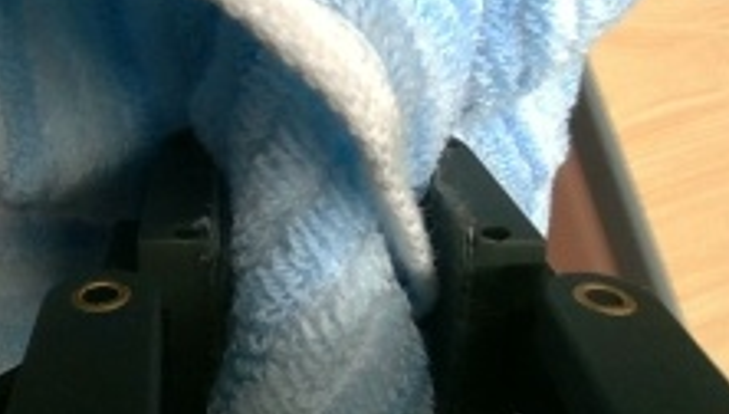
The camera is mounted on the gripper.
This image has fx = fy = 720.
How far is the towel at (323,41) from where the picture was taken? Use a full sentence.
In camera coordinates, the towel at (323,41) has a depth of 2.8 inches.
From the towel at (323,41), how far is the spot at (701,215)? Use a full sentence.
The towel at (323,41) and the spot at (701,215) sit about 12.3 inches from each other.
I need to know if the spot at (277,248) is closer than 5.7 inches to the camera.
yes
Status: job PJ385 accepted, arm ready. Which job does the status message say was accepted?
The status message says job PJ385 was accepted.
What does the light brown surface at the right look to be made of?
Wood or wood-effect laminate
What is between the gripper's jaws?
A fluffy blue and white cloth, with a pale cord or edging along it, is between the jaws.
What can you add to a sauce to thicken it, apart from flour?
Cornstarch mixed with cold water
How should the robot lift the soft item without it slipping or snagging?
Grip a thick bunch of the fabric firmly and lift it slowly, keeping loose parts clear of the jaw joints.
Looking at this photo, what's the depth of the spot at (704,386)? Use a full sentence.
The estimated depth of the spot at (704,386) from the camera is 2.6 inches.
